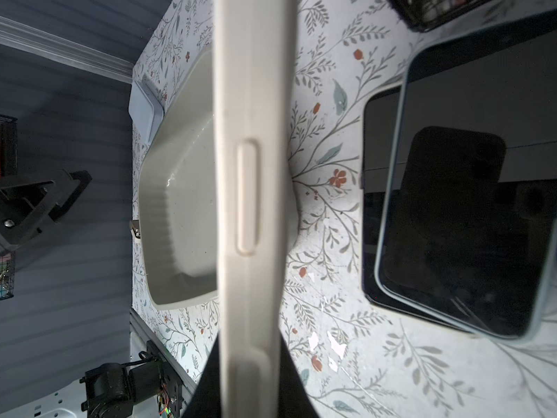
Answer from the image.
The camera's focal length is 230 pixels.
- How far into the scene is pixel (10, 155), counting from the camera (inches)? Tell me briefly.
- The depth of pixel (10, 155) is 17.0 inches.
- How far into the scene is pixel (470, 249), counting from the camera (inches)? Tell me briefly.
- The depth of pixel (470, 249) is 5.6 inches.
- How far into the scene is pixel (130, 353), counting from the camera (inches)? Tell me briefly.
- The depth of pixel (130, 353) is 27.9 inches.
